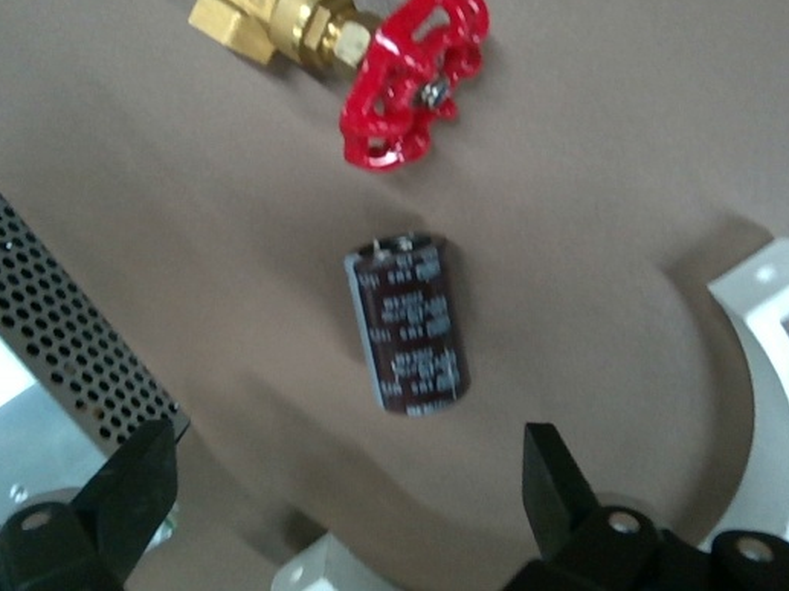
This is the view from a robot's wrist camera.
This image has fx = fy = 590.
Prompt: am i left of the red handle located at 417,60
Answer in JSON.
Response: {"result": true}

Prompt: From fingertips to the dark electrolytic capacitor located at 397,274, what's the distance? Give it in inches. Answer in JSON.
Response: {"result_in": 2.1}

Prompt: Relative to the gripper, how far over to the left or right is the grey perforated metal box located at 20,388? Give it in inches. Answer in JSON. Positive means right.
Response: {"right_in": -3.7}

